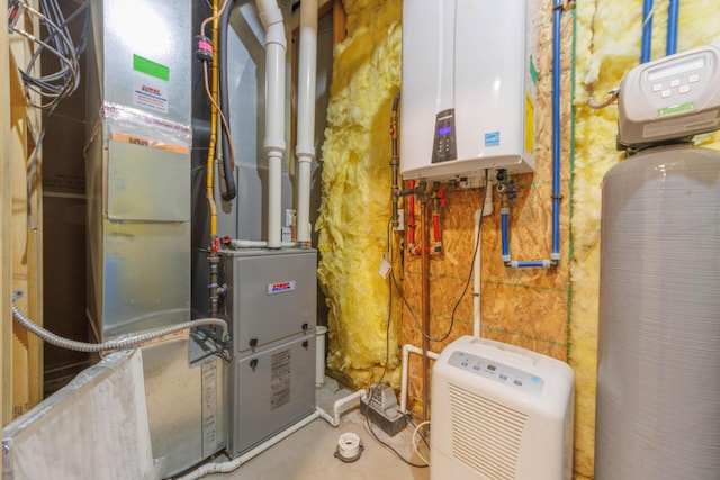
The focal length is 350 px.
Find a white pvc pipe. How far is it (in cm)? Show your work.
Pixel: (479, 256)
Edges: (474, 335), (487, 172)
Size in pixels = sqrt((487 - 474)^2 + (335 - 172)^2) = 164 px
True size: about 70.6 cm
Depth = focal length * true size / size in pixels = 350 * 70.6 / 164 = 150.7 cm
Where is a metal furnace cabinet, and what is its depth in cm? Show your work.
Pixel: (269, 341)
Edges: (260, 442), (276, 251)
Size in pixels = sqrt((276 - 260)^2 + (442 - 251)^2) = 192 px
True size: about 88.5 cm
Depth = focal length * true size / size in pixels = 350 * 88.5 / 192 = 161.3 cm
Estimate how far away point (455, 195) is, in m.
1.627
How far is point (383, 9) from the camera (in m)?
1.847
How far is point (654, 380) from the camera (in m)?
0.989
